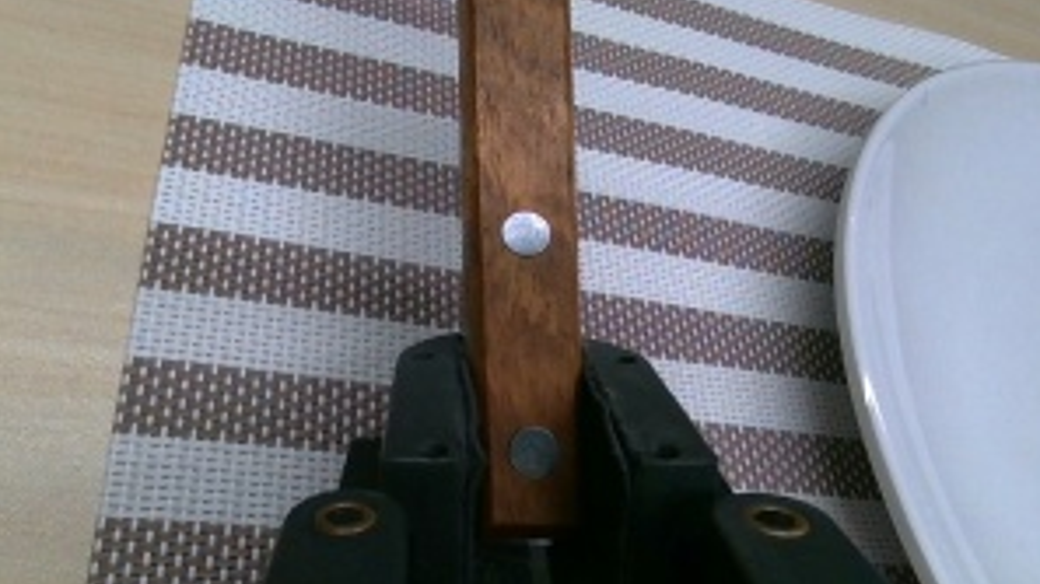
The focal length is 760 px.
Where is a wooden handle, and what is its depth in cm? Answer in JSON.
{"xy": [541, 285], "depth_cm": 8.8}
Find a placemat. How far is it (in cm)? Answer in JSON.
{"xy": [737, 78], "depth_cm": 17.5}
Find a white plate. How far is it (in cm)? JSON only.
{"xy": [1020, 236], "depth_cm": 16.9}
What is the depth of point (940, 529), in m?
0.111
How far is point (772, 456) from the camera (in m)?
0.129
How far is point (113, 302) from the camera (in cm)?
10.8
